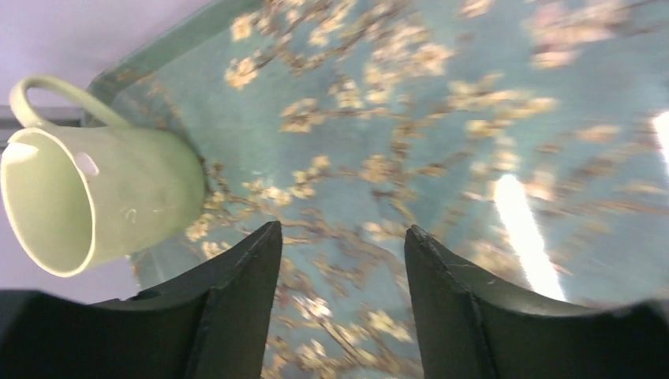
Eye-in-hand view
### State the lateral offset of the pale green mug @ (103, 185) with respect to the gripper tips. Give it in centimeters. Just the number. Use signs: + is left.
+12.9

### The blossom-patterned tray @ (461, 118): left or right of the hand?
right

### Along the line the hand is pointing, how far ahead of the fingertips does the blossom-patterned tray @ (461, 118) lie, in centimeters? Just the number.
6.9

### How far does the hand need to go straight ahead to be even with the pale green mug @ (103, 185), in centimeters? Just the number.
3.9

